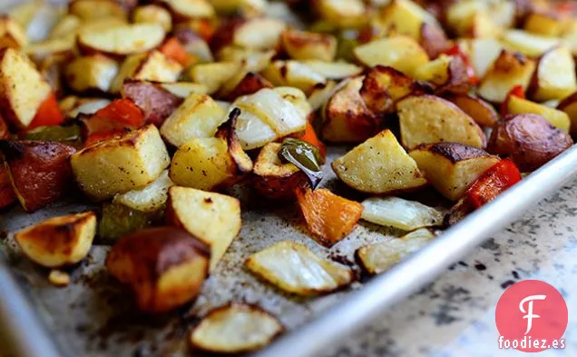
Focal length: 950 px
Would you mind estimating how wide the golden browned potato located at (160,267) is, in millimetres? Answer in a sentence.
The true width of the golden browned potato located at (160,267) is 28 millimeters.

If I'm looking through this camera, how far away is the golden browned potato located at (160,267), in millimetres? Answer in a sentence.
The camera is separated from the golden browned potato located at (160,267) by 302 millimeters.

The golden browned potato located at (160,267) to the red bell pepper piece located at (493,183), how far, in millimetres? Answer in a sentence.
The distance from the golden browned potato located at (160,267) to the red bell pepper piece located at (493,183) is 142 millimeters.

